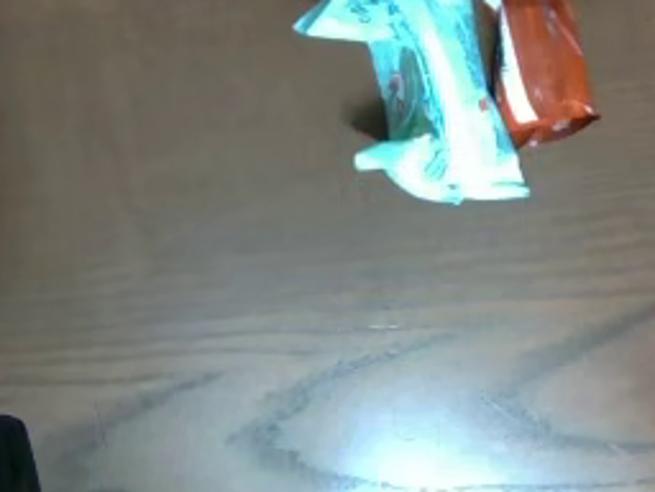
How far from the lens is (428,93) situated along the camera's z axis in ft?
1.127

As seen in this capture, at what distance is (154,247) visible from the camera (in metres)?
0.383

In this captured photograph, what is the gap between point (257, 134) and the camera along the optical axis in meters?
0.378

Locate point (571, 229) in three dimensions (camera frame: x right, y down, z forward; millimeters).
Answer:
(114, -8, 378)

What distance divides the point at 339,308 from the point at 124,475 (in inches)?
4.74

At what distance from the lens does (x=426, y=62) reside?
34.2cm

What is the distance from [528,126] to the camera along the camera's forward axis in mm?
354

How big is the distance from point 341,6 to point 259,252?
0.115 metres

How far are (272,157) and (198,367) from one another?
100mm

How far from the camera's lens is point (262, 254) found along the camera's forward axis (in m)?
0.382

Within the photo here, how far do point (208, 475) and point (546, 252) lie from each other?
183mm

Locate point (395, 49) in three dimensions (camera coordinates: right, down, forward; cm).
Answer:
(3.0, -8.5, 35.4)

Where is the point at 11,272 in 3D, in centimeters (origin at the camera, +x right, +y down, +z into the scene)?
(-13.7, 1.1, 38.6)

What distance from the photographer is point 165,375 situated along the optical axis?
1.274 feet

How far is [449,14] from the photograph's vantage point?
341mm

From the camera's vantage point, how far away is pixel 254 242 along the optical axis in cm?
38.2

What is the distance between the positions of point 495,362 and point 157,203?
16.9 cm

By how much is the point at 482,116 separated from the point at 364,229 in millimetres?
77
